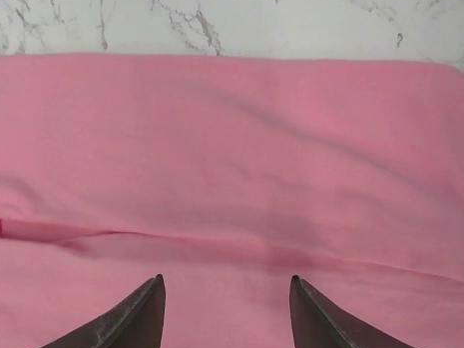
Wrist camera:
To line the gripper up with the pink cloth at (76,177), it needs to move 10.9 centimetres left.
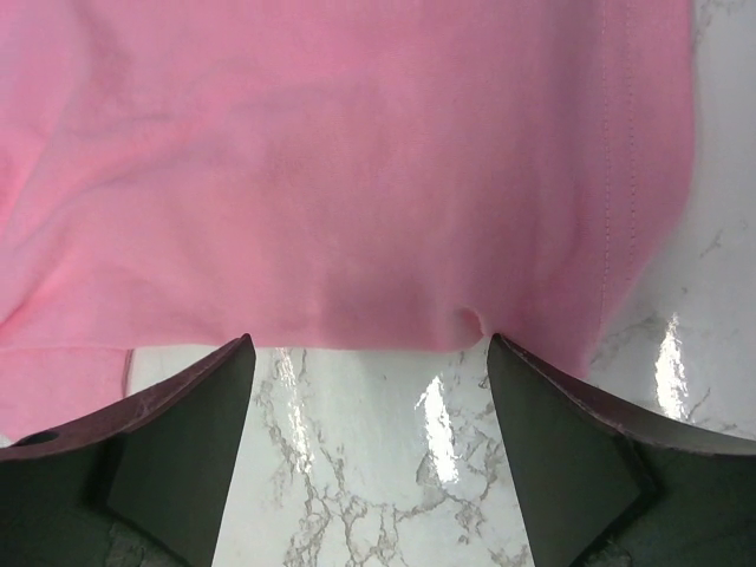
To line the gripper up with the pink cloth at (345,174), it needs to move 0.9 centimetres left.
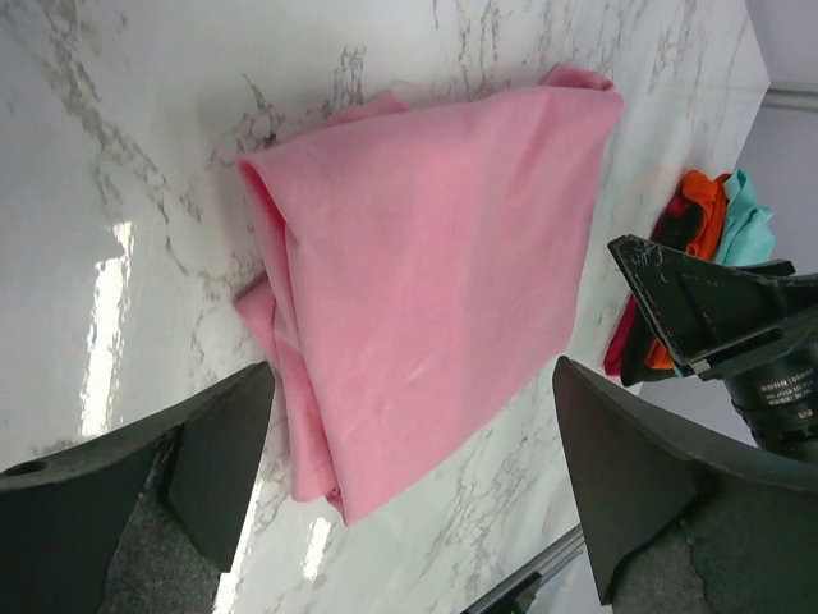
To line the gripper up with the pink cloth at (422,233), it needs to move 0.5 centimetres right.
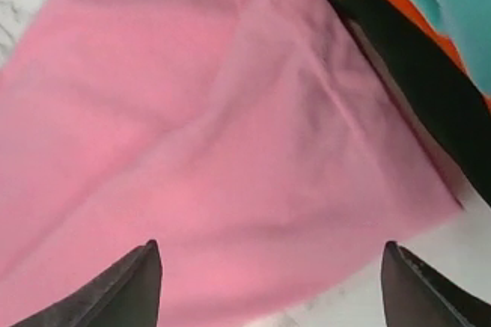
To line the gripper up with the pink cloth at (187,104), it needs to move 4.3 centimetres left.
